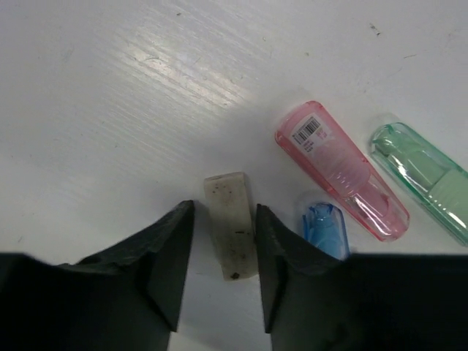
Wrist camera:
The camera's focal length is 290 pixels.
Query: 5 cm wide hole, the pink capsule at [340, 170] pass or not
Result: Yep
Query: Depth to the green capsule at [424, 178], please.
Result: The z-distance from the camera to the green capsule at [424, 178] is 13.9 cm.
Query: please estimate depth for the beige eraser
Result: Seen from the camera, the beige eraser lies at a depth of 14.6 cm.
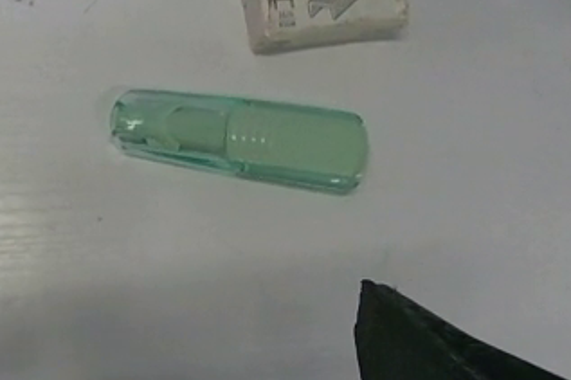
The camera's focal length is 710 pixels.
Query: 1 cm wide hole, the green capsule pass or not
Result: Nope
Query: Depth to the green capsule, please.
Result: The z-distance from the camera to the green capsule is 22.6 cm.
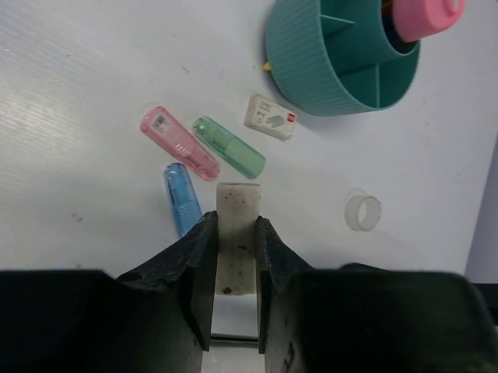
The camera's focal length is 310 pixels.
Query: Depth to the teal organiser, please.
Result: The z-distance from the camera to the teal organiser is 26.2 cm.
